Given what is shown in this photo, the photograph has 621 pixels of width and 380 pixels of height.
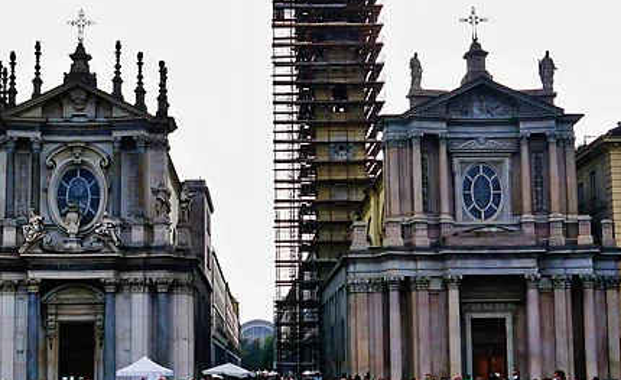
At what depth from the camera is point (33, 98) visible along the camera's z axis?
2225 inches

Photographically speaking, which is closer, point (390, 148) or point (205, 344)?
point (390, 148)

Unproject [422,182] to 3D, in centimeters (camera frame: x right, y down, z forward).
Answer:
(582, -37, 5766)

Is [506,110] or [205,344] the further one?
[205,344]

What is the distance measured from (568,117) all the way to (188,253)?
2104cm

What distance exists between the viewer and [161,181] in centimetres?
5673

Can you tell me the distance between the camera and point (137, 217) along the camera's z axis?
5579 centimetres

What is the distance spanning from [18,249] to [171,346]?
9.18 meters

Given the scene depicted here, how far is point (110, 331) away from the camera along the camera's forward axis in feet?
178

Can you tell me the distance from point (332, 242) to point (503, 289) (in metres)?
23.5

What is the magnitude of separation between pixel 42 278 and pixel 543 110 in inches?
1075

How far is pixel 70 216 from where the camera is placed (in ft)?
181

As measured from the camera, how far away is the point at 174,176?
73920 mm

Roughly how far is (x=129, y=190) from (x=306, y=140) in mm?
25598

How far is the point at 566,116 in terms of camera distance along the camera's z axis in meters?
58.1

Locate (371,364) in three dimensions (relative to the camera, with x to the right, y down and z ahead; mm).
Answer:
(3139, 8958, 56308)

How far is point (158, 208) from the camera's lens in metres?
55.8

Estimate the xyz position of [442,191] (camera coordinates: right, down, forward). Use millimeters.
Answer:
(6900, 84, 57878)

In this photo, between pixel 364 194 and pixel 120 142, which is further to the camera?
pixel 364 194

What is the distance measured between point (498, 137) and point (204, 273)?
23.2 metres

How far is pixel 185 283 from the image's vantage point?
5509 cm
